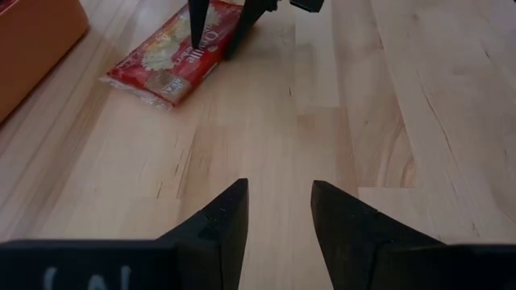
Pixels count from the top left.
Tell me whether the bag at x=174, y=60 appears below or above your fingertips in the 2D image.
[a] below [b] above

b

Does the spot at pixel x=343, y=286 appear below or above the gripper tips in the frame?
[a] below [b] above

a

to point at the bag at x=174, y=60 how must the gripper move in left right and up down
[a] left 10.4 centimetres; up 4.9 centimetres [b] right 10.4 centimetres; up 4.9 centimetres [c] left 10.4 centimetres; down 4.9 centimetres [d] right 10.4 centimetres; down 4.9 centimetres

a

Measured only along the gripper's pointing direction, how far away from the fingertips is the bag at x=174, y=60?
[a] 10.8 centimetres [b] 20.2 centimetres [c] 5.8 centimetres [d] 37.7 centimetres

b

